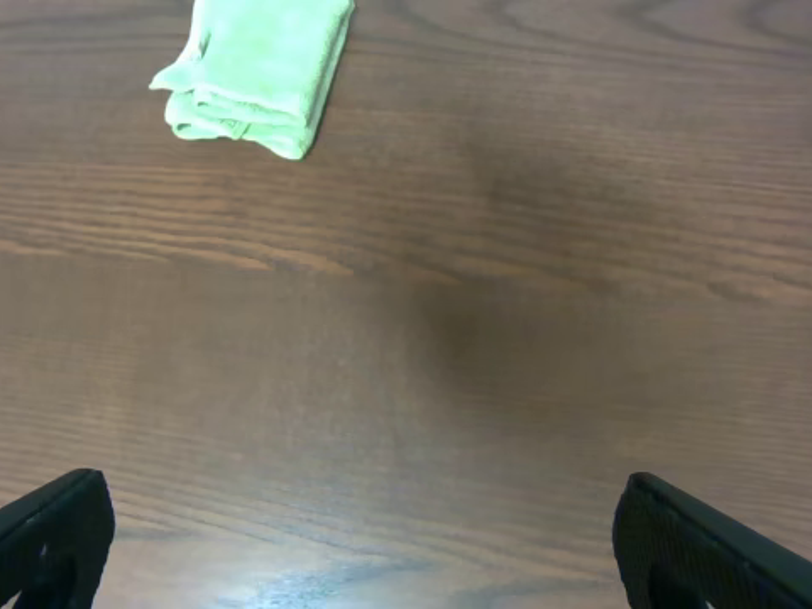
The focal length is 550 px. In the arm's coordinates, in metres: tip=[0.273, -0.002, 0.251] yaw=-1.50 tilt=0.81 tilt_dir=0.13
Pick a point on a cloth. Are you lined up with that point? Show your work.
Cloth: at (249, 75)
Where the gripper would land if it went straight down: (380, 505)
Error right in the image ≈ -0.095 m
Error up in the image ≈ 0.300 m
Image right, in the arm's axes = (cos(yaw), sin(yaw)) = (cos(-1.50), sin(-1.50)) = (0.071, -0.997)
Image up, in the arm's axes = (-sin(yaw), cos(yaw)) = (0.997, 0.071)
Move = error right · image right + error up · image up = -0.095 · (0.071, -0.997) + 0.300 · (0.997, 0.071) = (0.292, 0.116) m
Goal = tip + move = (0.273, -0.002) + (0.292, 0.116) = (0.565, 0.114) m
Length of the move = √(0.292² + 0.116²) = 0.314 m
Lined up (within 0.02 m)? 0.314 ≥ 0.02, so no
